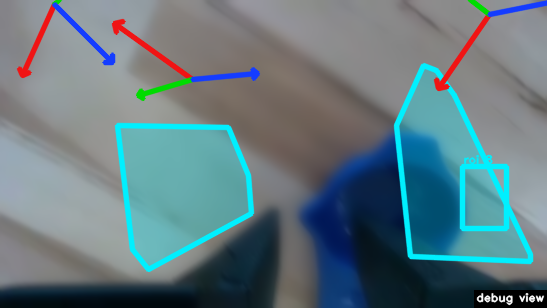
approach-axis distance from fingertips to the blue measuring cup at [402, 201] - 2.0 cm
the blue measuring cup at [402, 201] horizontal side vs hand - right
